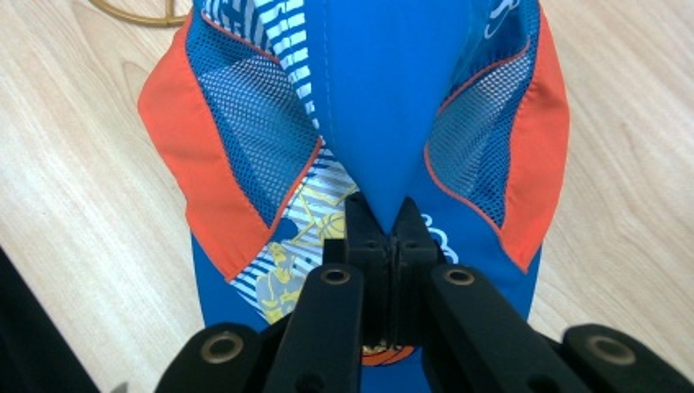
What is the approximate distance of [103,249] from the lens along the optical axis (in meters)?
0.22

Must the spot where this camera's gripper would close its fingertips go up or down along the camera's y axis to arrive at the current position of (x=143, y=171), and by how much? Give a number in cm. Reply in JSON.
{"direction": "up", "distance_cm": 2.2}

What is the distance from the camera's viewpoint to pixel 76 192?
226mm

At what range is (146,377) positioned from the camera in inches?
8.48

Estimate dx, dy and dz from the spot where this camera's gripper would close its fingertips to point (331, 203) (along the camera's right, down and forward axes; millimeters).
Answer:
(-15, -4, 26)

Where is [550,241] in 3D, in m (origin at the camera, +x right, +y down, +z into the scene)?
(0.126, 0.028, 0.219)

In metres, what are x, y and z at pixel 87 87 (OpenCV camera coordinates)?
(-0.170, -0.071, 0.232)

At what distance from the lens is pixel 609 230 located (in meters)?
0.22

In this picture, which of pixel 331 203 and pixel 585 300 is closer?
pixel 331 203

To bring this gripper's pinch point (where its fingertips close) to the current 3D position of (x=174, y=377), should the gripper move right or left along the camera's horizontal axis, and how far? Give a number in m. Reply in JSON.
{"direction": "left", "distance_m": 0.033}

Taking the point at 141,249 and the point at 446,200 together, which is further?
the point at 141,249

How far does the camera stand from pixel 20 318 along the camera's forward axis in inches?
8.83

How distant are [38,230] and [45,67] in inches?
4.21

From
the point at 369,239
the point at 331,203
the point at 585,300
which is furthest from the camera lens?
the point at 585,300

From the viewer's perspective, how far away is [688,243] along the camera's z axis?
0.22 metres

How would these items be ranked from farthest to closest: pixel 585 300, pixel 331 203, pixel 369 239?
pixel 585 300 → pixel 331 203 → pixel 369 239

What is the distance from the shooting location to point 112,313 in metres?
0.22

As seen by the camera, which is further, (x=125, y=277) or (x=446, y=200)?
(x=125, y=277)

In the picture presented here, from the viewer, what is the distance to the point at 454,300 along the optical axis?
64mm

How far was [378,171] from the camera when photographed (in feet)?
0.32

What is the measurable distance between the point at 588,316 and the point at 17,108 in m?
0.39

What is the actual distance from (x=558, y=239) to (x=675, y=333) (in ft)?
0.28

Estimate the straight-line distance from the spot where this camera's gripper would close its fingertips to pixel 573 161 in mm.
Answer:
176

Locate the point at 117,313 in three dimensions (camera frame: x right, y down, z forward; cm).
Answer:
(-14.2, 7.3, 21.9)

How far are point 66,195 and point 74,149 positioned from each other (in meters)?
0.03

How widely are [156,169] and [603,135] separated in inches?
11.21

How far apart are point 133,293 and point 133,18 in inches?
7.03
